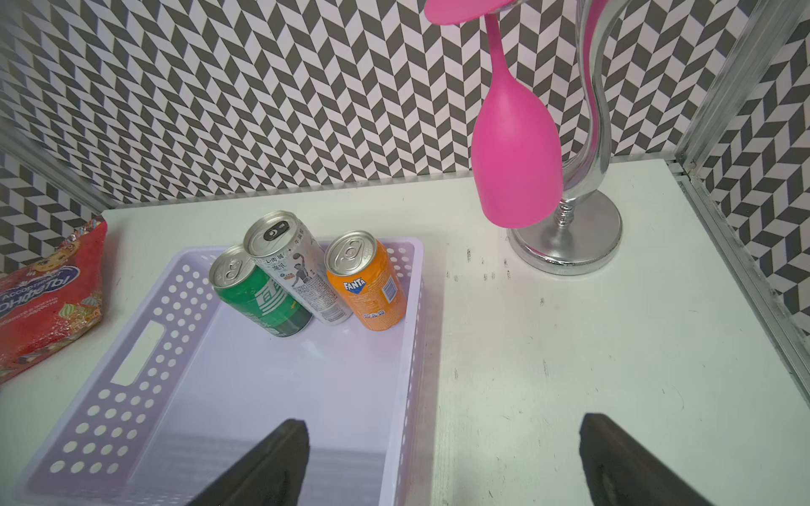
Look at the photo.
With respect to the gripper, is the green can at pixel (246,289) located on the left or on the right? The green can at pixel (246,289)? left.
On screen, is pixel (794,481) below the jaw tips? Yes.
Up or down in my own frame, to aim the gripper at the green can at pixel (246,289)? You'd move down.
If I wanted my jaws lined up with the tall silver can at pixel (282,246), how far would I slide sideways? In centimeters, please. It comes to 13.7 centimeters left.
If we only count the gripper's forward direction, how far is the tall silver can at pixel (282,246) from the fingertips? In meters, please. Estimated 0.179 meters.
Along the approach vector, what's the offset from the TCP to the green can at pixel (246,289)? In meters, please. 0.186 meters or so.
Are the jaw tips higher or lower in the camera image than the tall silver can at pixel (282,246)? In the camera image, the jaw tips appear lower than the tall silver can at pixel (282,246).
